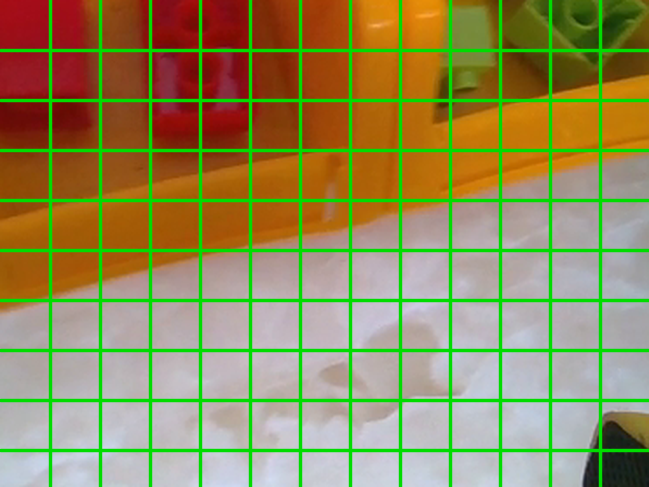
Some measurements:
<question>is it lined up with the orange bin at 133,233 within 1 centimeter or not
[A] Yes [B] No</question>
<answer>[B] No</answer>
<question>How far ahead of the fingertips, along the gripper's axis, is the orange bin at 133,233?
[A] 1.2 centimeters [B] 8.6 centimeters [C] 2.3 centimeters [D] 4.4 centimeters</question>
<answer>[B] 8.6 centimeters</answer>
